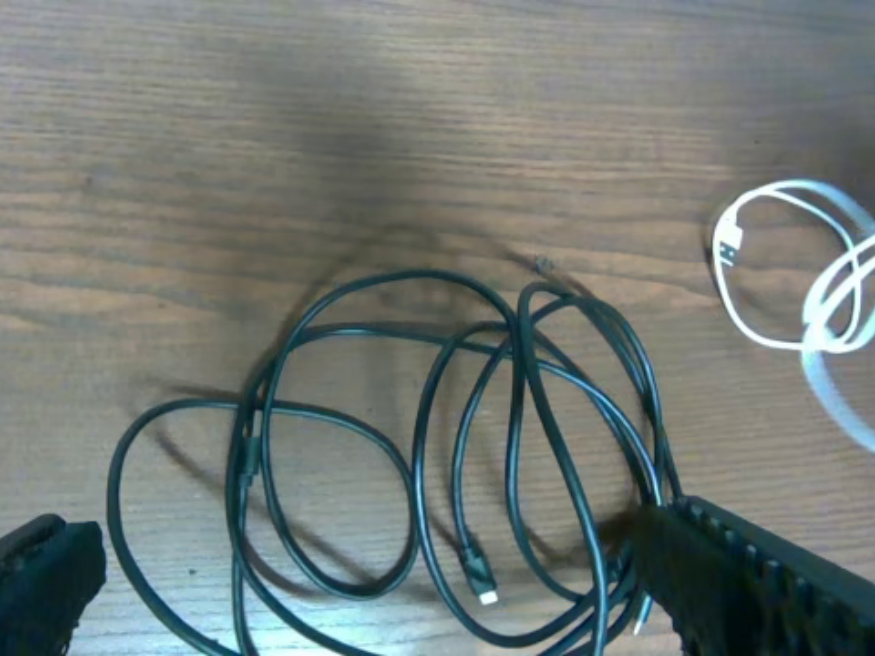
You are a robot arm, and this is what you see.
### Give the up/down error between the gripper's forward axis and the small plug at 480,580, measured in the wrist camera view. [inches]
6.2 inches down

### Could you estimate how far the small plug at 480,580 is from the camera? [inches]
10.9 inches

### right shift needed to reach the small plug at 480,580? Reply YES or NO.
YES

